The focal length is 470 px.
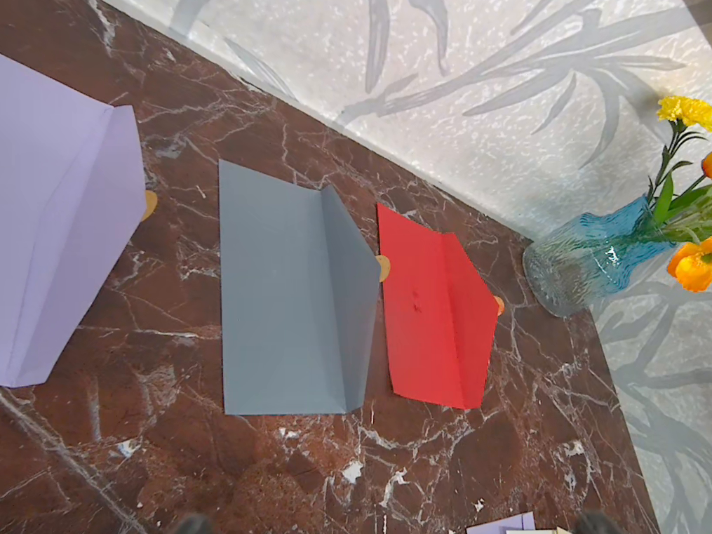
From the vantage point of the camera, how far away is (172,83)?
0.456 meters

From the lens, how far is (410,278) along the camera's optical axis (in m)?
0.550

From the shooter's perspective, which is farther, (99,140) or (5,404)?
(99,140)

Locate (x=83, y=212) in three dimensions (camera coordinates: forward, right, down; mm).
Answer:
(342, -185, -35)

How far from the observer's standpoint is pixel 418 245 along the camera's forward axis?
587mm

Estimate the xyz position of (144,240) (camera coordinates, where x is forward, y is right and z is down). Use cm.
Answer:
(37.2, -15.8, -1.9)

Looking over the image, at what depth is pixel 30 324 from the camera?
0.298 meters

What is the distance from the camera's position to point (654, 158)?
72.5cm

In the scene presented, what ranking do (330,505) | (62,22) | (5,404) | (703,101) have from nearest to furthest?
(5,404) < (330,505) < (62,22) < (703,101)

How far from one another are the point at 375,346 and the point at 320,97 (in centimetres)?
30.4

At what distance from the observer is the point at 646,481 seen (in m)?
0.769

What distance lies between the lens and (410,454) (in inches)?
17.32

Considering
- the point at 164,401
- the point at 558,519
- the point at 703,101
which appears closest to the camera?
the point at 164,401

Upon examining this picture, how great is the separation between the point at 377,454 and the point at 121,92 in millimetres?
365

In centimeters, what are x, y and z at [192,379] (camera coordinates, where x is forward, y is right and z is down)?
(34.8, -11.5, 7.6)

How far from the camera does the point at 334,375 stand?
42.3 centimetres

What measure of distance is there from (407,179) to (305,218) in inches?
8.05

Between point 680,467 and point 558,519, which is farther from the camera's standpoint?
point 680,467

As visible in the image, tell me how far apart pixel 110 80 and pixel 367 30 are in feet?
0.873

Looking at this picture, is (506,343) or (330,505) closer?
(330,505)

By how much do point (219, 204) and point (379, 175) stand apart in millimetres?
236

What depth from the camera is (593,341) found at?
0.796 metres

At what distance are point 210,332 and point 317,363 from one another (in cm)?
9.5
